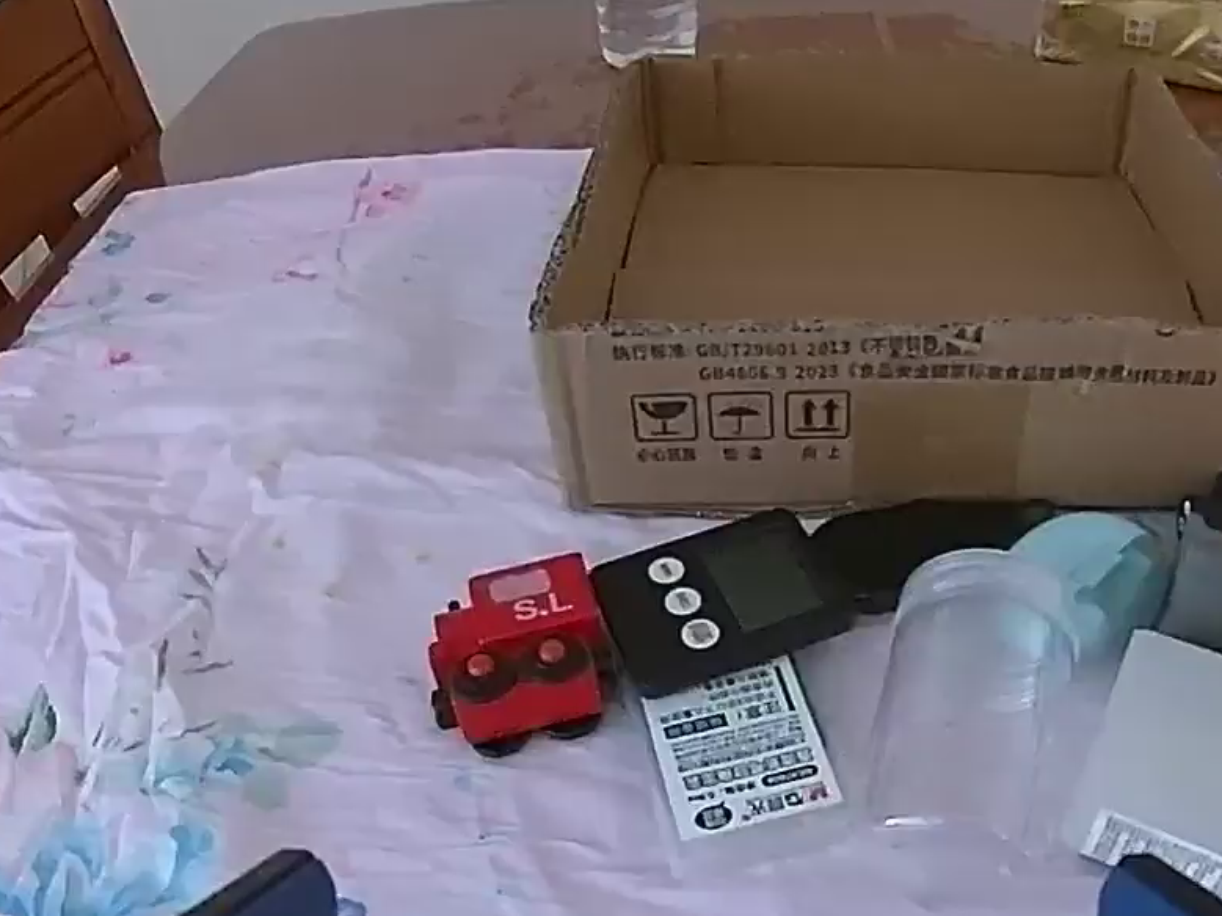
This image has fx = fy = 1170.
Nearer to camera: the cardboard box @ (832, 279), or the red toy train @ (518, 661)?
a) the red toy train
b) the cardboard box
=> a
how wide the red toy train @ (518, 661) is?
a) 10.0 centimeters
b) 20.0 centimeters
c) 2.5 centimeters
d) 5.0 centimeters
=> d
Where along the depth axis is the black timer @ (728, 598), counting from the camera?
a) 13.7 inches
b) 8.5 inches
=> a
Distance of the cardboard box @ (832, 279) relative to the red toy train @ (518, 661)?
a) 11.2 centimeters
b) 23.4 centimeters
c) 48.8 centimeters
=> b
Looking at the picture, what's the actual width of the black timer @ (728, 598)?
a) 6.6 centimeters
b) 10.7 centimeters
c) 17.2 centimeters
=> a
